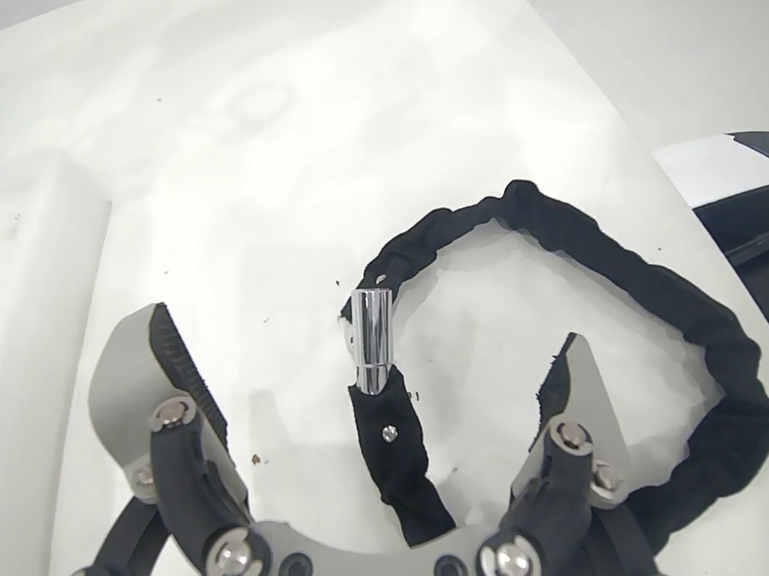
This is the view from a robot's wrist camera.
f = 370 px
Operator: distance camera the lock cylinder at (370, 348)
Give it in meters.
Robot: Roughly 0.163 meters.
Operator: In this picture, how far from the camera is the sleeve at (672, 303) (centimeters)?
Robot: Maybe 17.7 centimeters.
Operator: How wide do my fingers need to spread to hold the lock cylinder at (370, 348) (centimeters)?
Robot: Probably around 1.8 centimeters.
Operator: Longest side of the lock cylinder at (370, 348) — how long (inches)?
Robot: Probably 1.9 inches.
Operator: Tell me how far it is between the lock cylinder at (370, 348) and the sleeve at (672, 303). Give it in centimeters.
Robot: Straight line: 15.4 centimeters.
